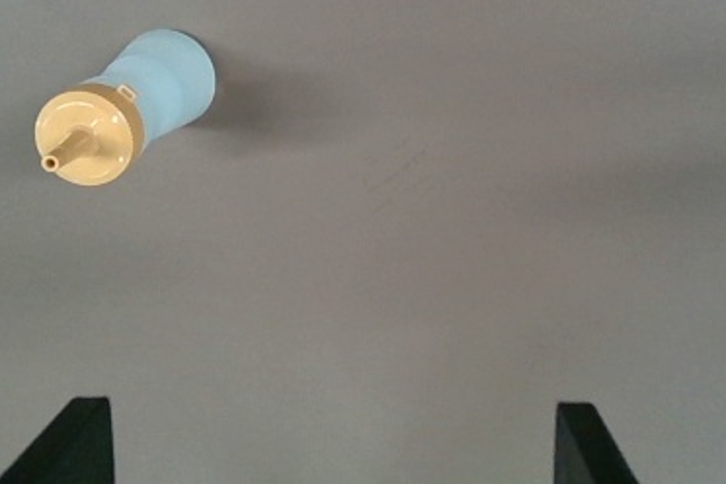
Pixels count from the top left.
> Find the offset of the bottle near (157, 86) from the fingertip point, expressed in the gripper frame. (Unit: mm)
Left: 124 millimetres; up: 60 millimetres; forward: 294 millimetres
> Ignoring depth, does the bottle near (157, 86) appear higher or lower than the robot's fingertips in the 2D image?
Higher
